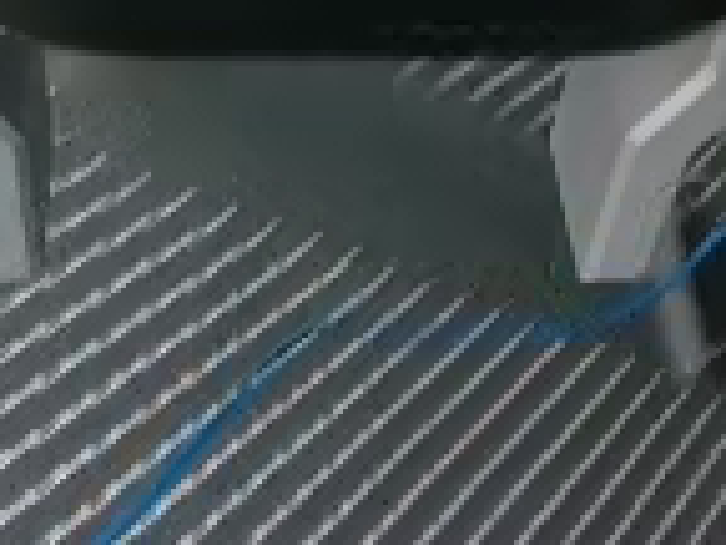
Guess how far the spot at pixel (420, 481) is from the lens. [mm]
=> It's about 597 millimetres away.
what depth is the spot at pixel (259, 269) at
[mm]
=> The spot at pixel (259, 269) sits about 596 millimetres away.
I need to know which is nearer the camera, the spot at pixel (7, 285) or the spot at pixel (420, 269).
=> The spot at pixel (7, 285) is nearer.
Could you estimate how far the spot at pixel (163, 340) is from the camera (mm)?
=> The depth is 544 millimetres.
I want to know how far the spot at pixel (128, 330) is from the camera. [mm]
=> 536 millimetres.
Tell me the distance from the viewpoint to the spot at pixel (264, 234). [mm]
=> Close to 607 millimetres.
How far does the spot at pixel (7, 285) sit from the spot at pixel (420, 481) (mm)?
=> I get 182 millimetres.
